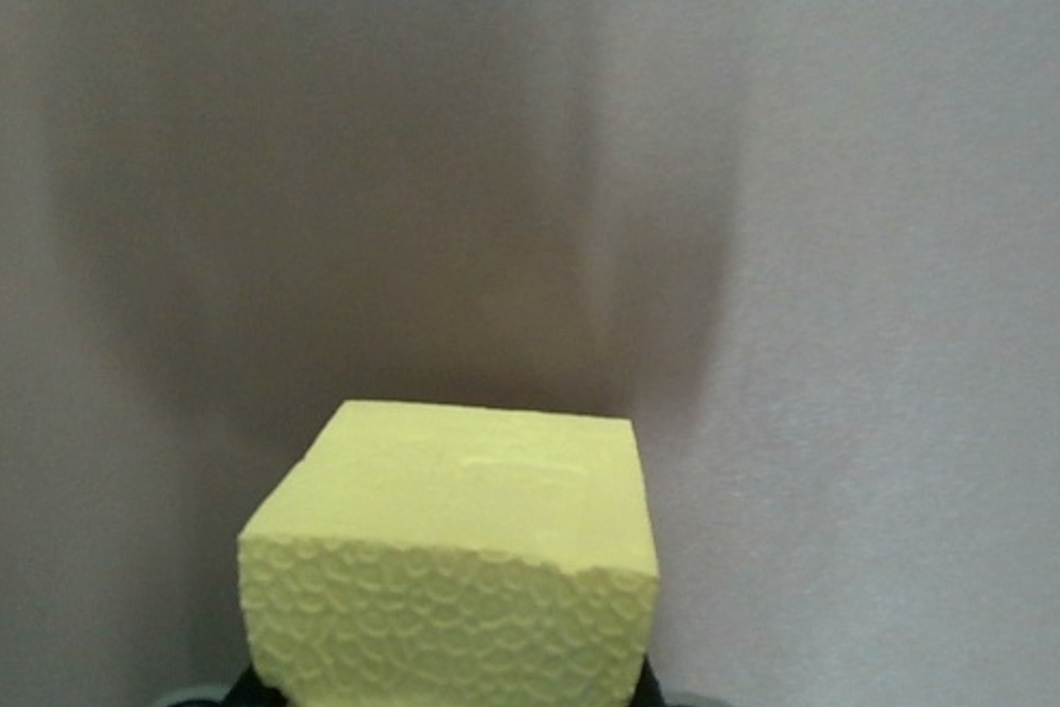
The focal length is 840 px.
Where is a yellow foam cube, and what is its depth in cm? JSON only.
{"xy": [448, 568], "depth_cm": 11.5}
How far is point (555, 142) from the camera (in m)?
0.168
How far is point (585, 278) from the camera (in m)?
0.175
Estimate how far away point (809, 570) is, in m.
0.188
